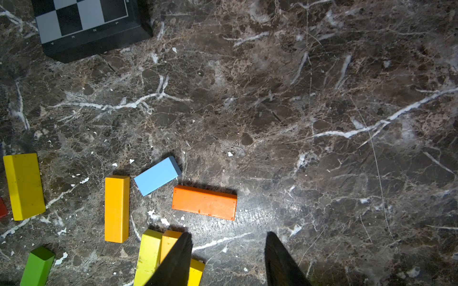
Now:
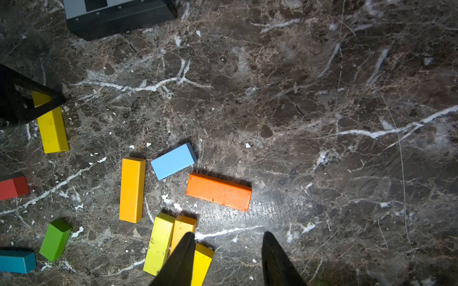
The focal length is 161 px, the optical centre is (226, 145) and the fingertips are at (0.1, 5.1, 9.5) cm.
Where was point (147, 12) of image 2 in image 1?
[123, 32]
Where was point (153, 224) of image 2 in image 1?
[141, 242]
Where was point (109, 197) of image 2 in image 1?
[93, 218]
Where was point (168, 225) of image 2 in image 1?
[155, 241]
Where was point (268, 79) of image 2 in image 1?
[244, 89]
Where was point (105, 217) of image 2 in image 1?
[90, 240]
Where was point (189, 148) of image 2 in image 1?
[172, 161]
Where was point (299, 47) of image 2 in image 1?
[271, 57]
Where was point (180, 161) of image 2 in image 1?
[164, 175]
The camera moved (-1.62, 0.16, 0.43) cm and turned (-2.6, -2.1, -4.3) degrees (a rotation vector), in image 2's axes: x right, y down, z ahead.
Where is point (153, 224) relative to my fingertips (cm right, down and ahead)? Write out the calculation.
Match in image 1: (141, 242)
Lens distortion: small
Without the rotation = (141, 242) rotated by (2.6, 2.1, 4.3) degrees = (144, 225)
Parallax in x = 144 − 153 = -9 px, too small to triangulate
Depth ≈ 23.6 cm
Right of the camera ≈ -10.7 cm
Down from the camera ≈ 10.7 cm
Offset = (right, down, depth) − fingertips = (-10.7, 10.7, 23.6) − (0.1, 5.1, 9.5) = (-10.8, 5.6, 14.1) cm
Would the fingertips close on that exact spot? no
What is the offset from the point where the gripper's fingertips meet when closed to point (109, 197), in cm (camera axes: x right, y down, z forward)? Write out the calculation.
Match in image 1: (93, 218)
Lens distortion: small
Without the rotation = (93, 218) rotated by (2.6, 2.1, 4.3) degrees = (100, 198)
Parallax in x = 100 − 109 = -9 px, too small to triangulate
Depth ≈ 25.8 cm
Right of the camera ≈ -18.9 cm
Down from the camera ≈ 7.7 cm
Offset = (right, down, depth) − fingertips = (-18.9, 7.7, 25.8) − (0.1, 5.1, 9.5) = (-19.0, 2.6, 16.3) cm
Would the fingertips close on that exact spot? no
